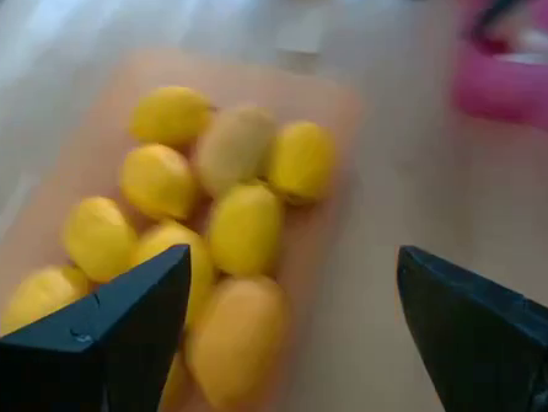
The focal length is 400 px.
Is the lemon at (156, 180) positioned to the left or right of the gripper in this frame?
Left
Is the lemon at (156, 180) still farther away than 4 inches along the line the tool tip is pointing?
Yes
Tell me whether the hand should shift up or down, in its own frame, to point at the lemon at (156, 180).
Down
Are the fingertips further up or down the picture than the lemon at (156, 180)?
Down
